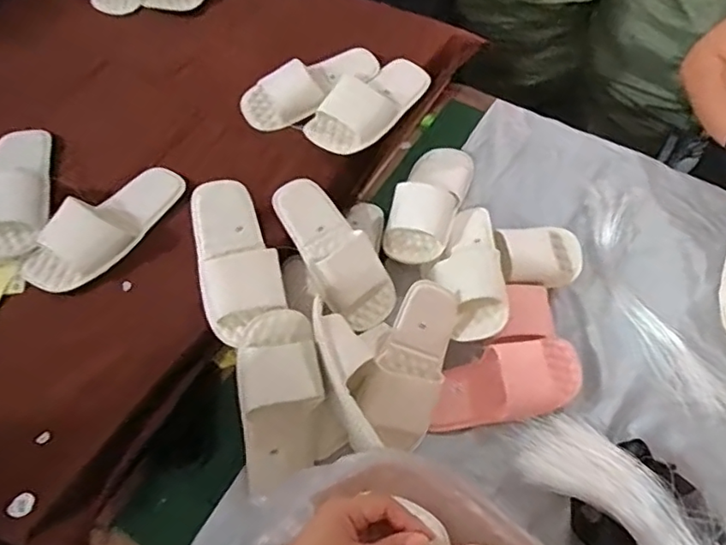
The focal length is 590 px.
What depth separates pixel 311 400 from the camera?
2.371 feet

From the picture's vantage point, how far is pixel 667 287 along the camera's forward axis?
874mm

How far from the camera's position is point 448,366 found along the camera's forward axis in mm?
802

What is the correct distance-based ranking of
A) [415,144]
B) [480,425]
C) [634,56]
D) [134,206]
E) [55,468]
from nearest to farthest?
[55,468]
[480,425]
[134,206]
[415,144]
[634,56]

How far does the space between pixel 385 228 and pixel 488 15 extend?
1.248m

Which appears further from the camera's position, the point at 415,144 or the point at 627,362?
the point at 415,144

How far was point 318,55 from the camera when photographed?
109.2 cm

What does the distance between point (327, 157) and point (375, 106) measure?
11.2 centimetres

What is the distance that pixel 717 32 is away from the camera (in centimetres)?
88.3

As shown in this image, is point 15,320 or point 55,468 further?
point 15,320

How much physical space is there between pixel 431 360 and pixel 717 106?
61.4cm

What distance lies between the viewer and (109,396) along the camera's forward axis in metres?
0.726

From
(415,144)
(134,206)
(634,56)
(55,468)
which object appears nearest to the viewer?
(55,468)

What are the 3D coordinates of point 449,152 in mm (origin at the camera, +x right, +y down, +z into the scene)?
(146, -202, 989)

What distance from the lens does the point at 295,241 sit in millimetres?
826

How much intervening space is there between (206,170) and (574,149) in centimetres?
60.4

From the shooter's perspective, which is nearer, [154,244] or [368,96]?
[154,244]

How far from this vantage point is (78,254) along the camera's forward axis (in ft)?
2.783

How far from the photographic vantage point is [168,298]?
2.556 feet

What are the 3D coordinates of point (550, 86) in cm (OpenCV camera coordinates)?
(64.6, -64.2, 198.8)

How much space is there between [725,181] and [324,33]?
0.794 metres

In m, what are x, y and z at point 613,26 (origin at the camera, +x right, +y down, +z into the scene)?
(0.697, -0.685, 1.592)

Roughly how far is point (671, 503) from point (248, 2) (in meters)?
1.062
